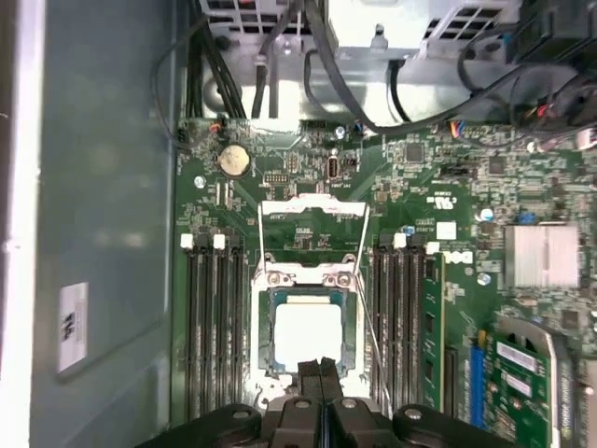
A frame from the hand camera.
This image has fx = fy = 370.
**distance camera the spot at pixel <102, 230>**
Seen from the camera, the spot at pixel <102, 230> lies at a depth of 155 millimetres.

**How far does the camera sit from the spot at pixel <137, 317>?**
The spot at pixel <137, 317> sits 196 millimetres from the camera.

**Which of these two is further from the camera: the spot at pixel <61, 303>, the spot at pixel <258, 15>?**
In this photo, of the spot at pixel <61, 303> and the spot at pixel <258, 15>, the more distant one is the spot at pixel <258, 15>.

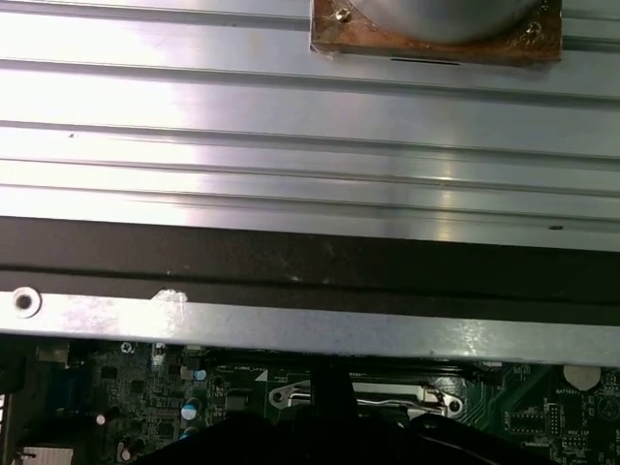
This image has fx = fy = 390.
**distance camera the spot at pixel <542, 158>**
Seen from the camera, the spot at pixel <542, 158> lies at a depth of 245 millimetres.

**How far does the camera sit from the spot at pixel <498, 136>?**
The spot at pixel <498, 136> sits 244 millimetres from the camera.

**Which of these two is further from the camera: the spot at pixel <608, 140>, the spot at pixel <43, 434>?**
In this photo, of the spot at pixel <608, 140> and the spot at pixel <43, 434>, the more distant one is the spot at pixel <608, 140>.

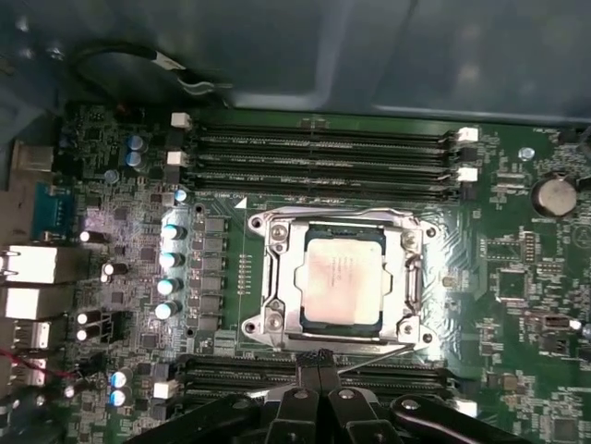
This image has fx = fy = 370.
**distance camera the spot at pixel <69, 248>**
Seen from the camera, the spot at pixel <69, 248> lies at a depth of 180 millimetres.

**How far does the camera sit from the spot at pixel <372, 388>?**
The spot at pixel <372, 388> sits 188 millimetres from the camera.

